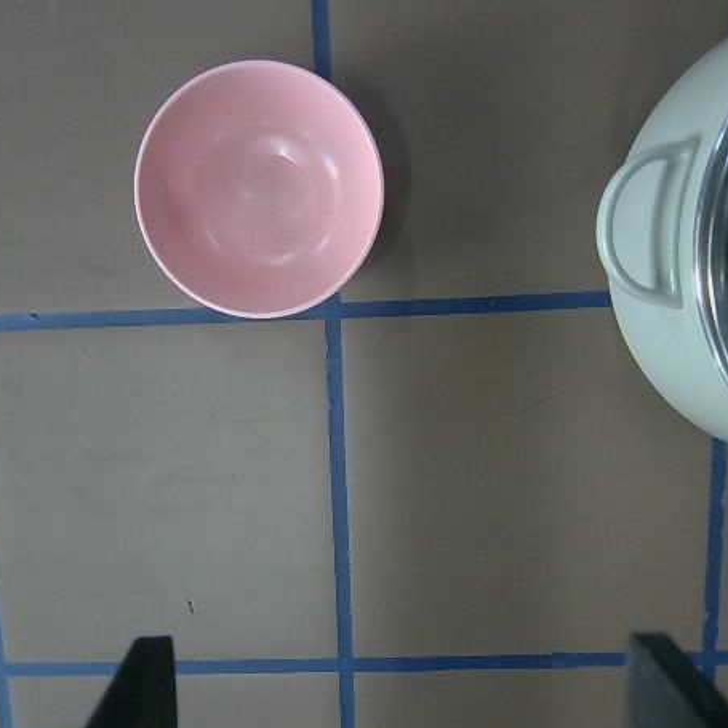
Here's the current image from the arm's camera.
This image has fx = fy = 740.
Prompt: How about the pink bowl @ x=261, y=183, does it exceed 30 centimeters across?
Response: no

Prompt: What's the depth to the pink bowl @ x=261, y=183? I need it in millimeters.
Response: roughly 440 millimeters

